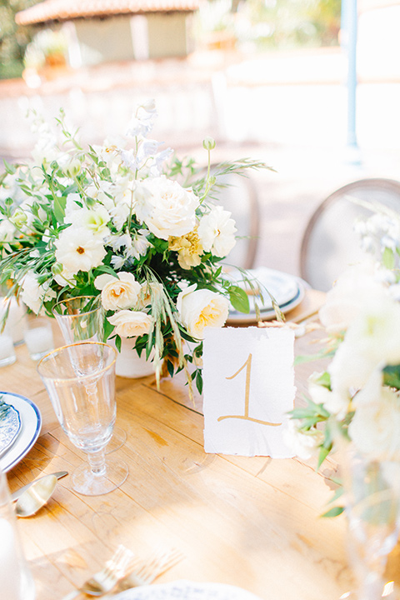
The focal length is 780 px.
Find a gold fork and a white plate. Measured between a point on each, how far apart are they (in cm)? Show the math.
Gold fork: pixel (149, 570), depth ~ 79.1 cm
White plate: pixel (187, 592), depth ~ 75.9 cm
Difference in the image plane ~ 4.0 cm
Depth difference = 79.1 - 75.9 = 3.2 cm
Straight-line distance = sqrt(difference in the image plane**2 + depth difference**2) = sqrt(4.0**2 + 3.2**2) = 5.1 cm
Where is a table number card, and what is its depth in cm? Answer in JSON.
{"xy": [247, 391], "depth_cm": 95.3}
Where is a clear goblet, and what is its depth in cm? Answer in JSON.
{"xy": [86, 410], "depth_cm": 87.0}
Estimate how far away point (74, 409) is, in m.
0.866
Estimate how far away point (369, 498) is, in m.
0.654
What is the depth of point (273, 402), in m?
0.943
